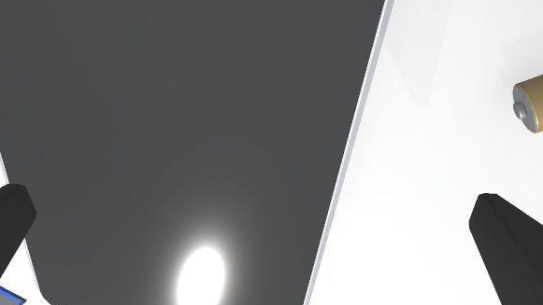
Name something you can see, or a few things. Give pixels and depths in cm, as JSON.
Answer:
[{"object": "phone", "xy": [178, 135], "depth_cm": 8.8}]

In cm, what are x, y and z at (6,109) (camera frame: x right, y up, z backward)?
(-5.4, 0.9, -8.7)

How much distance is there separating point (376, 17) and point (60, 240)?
0.301 ft

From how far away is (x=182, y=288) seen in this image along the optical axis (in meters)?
0.116

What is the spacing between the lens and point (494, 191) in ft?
0.336

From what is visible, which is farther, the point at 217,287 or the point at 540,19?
the point at 217,287

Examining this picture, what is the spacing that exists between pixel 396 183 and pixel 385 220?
1.2cm

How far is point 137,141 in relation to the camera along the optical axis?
89mm

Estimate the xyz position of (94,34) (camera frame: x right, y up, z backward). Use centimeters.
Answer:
(-3.2, 2.2, -7.7)

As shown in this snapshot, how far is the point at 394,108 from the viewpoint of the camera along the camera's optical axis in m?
0.091

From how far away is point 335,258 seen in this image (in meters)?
0.118

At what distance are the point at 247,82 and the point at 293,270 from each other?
0.053 meters

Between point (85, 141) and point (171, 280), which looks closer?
point (85, 141)

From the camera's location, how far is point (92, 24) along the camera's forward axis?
76 mm

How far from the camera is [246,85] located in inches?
3.19

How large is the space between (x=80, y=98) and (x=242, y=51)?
1.35 inches

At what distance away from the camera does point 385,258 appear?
0.117 m

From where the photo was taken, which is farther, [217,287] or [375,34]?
[217,287]
